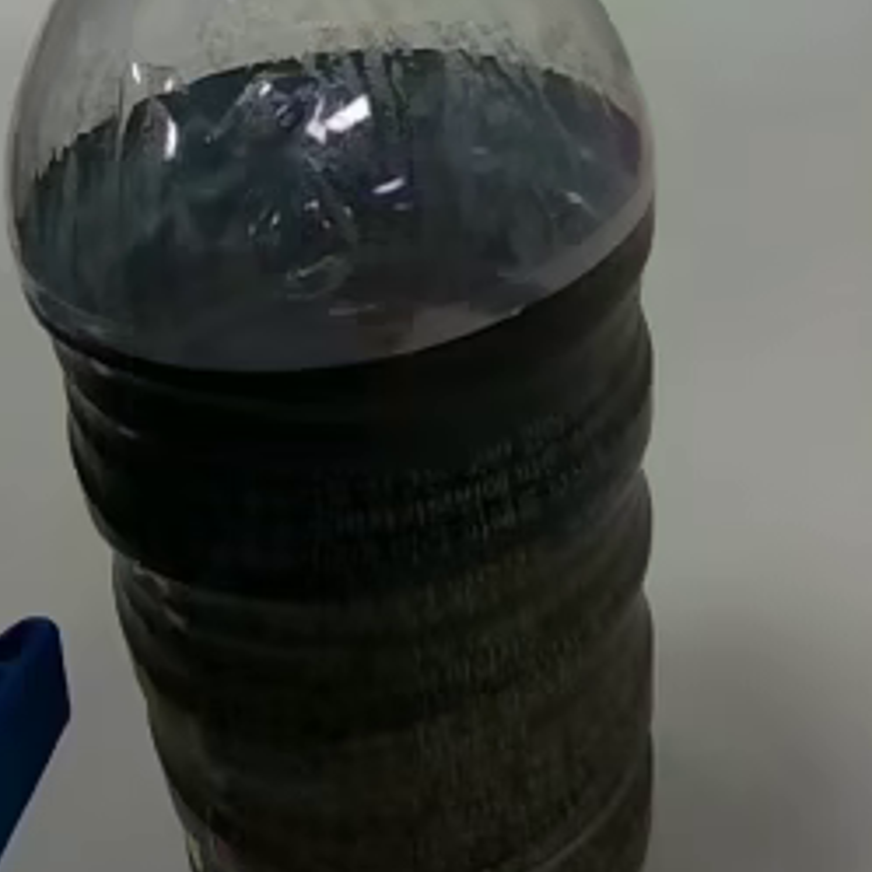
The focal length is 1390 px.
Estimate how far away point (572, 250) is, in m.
0.13
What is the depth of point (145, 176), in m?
0.12
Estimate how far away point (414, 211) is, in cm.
12.4
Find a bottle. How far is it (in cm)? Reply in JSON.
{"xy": [334, 232], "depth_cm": 12.2}
